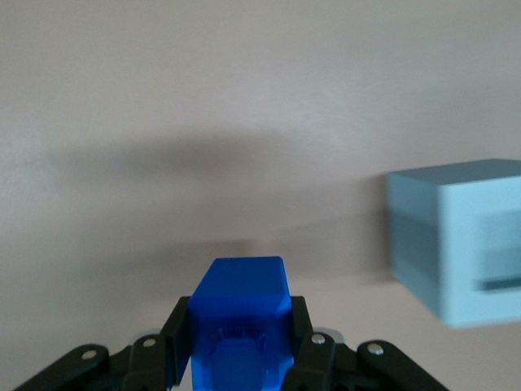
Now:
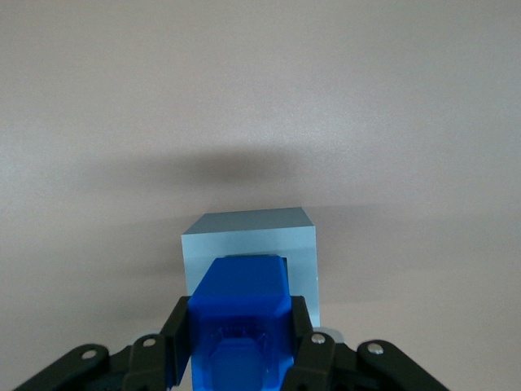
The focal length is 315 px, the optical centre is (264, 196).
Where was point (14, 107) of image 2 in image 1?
[166, 57]
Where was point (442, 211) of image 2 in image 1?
out of view
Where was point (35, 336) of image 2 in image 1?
hidden
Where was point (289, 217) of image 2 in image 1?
[510, 167]
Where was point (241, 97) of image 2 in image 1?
[429, 36]
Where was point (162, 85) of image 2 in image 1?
[340, 25]
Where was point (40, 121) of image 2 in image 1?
[196, 72]
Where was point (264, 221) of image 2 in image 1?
[492, 171]
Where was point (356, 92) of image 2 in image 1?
out of view
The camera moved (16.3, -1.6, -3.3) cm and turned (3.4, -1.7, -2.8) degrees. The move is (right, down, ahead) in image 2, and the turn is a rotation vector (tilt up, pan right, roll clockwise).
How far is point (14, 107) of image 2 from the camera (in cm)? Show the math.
In image 1: (166, 57)
Lens distortion: small
With the camera's turn undone = (166, 57) rotated by (-3.4, 1.7, 2.8) degrees = (185, 76)
Disparity in x = 185 − 14 = 171 px
Pixels from centre = 185 − 264 = -79 px
Depth = (focal length × move right − pixels from centre × move ahead) / disparity = (315 × 16.3 − (-79) × (-3.3)) / 171 = (5134.5 − 260.7) / 171 = 4873.8 / 171 = 28.5 cm
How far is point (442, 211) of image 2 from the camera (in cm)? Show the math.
In image 1: out of view, so can't triangulate
Estimated depth ≈ 29.1 cm
